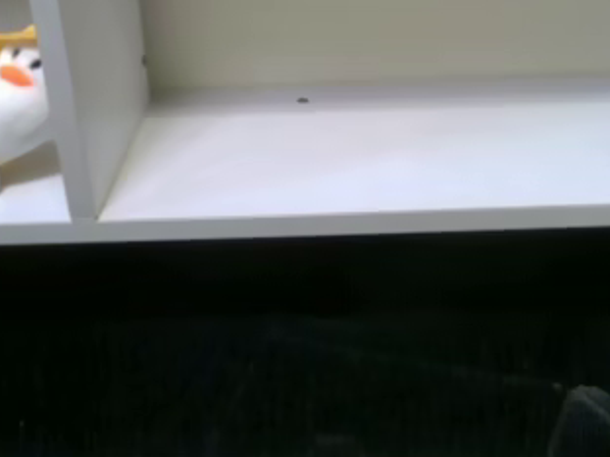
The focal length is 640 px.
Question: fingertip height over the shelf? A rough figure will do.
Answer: 87 millimeters

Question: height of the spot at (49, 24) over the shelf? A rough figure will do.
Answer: 96 millimeters

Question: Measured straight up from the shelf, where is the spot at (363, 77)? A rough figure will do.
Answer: 0 millimeters

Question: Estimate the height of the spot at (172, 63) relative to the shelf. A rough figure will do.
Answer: 19 millimeters

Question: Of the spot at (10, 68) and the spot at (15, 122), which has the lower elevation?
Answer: the spot at (15, 122)

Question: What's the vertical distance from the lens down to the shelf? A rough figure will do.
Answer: 162 millimeters

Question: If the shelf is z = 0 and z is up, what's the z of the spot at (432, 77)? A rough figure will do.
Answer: 0 millimeters

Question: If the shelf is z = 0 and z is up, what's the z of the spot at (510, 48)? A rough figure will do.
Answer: 21 millimeters

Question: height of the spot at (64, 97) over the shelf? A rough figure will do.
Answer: 63 millimeters

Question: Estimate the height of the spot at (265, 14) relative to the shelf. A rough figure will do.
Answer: 52 millimeters

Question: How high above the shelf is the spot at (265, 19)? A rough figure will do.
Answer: 49 millimeters

